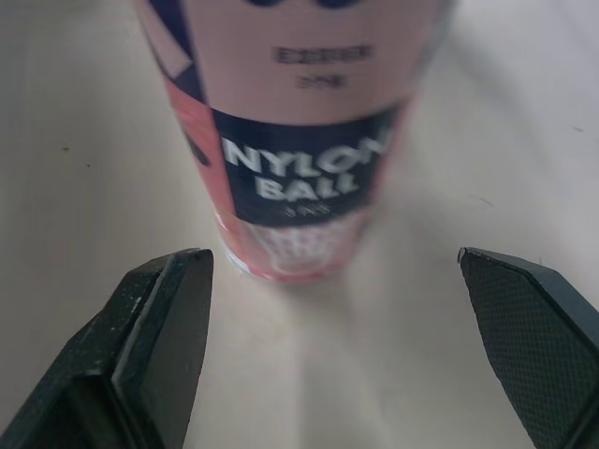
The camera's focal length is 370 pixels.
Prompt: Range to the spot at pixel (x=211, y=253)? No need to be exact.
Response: 4 inches

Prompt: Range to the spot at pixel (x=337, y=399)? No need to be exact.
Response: 5 inches

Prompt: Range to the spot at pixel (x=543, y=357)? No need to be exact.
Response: 3 inches

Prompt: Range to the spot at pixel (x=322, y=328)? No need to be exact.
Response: 6 inches

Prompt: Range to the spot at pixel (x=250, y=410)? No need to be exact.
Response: 5 inches

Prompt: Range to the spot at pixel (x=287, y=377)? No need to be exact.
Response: 5 inches

